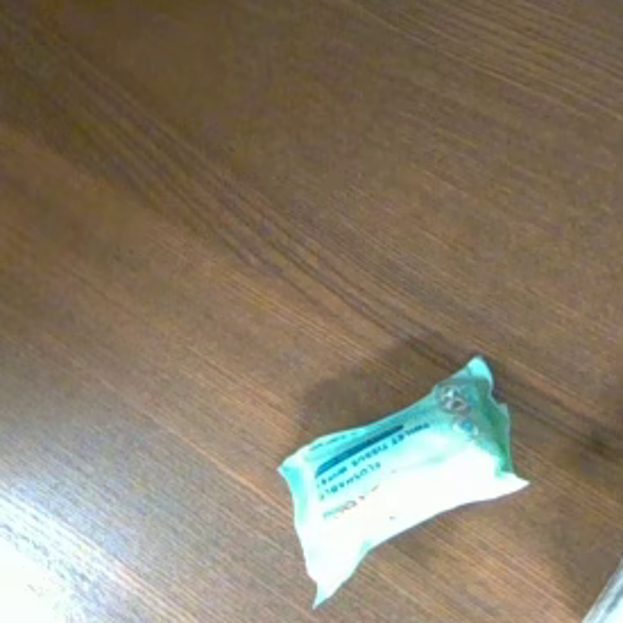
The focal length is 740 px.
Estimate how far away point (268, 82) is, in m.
0.464
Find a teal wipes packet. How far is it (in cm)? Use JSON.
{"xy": [397, 485], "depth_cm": 34.4}
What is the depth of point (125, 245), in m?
0.450
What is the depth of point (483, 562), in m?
0.363
